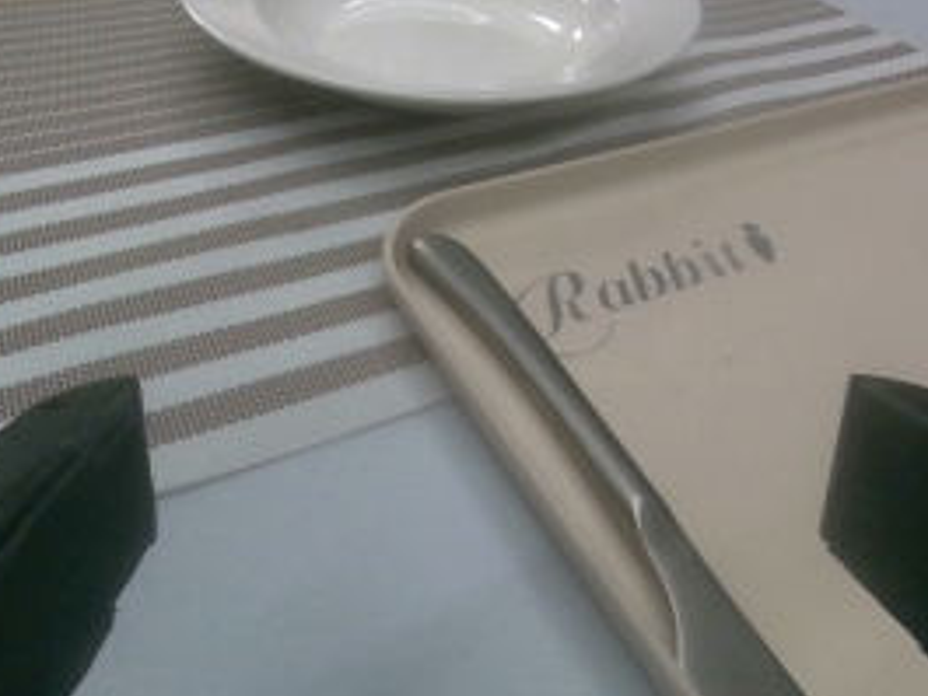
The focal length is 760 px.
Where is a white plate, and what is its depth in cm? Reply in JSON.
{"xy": [418, 22], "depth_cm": 34.7}
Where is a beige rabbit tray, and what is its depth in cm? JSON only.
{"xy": [898, 232], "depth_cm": 25.8}
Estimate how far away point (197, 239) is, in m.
0.240
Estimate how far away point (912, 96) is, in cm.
31.5
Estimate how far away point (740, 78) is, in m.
0.336
